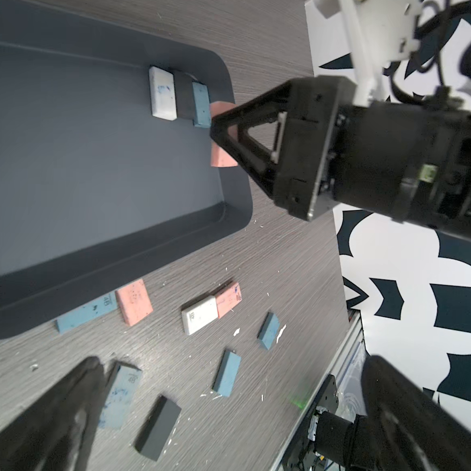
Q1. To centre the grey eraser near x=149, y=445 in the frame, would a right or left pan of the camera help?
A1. left

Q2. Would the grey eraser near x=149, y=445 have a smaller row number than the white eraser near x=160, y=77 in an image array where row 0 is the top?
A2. no

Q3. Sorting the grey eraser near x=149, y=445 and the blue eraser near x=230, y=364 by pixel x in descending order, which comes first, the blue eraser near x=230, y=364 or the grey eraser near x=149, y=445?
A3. the blue eraser

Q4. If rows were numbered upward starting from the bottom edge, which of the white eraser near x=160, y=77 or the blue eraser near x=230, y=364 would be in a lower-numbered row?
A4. the blue eraser

